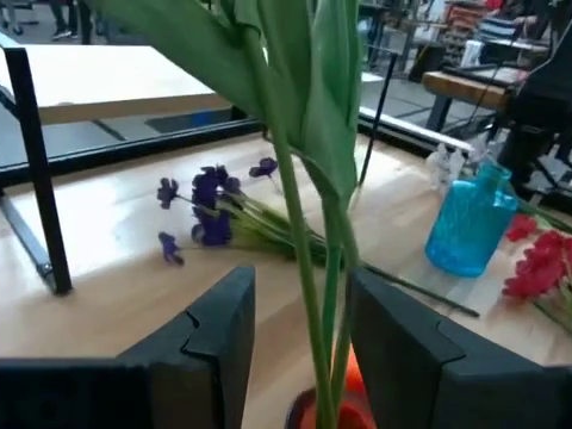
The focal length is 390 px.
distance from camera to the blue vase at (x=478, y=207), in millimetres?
The camera is 373 millimetres from the blue vase at (x=478, y=207).
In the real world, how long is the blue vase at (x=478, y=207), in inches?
It's 4.5 inches long.
